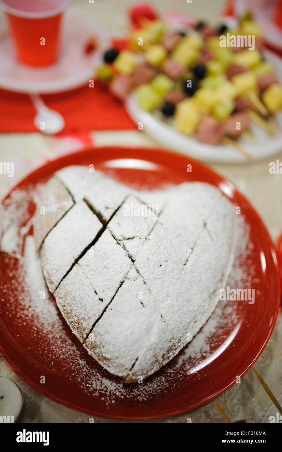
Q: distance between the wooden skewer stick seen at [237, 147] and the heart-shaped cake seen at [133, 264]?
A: 23.2 centimetres
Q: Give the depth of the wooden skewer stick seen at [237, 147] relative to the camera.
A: 53.8 centimetres
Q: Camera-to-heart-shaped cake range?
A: 40.4 centimetres
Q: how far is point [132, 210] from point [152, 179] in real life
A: 7.1 centimetres
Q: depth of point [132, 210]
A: 43.7 centimetres
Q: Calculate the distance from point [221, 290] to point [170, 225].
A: 8.5 centimetres
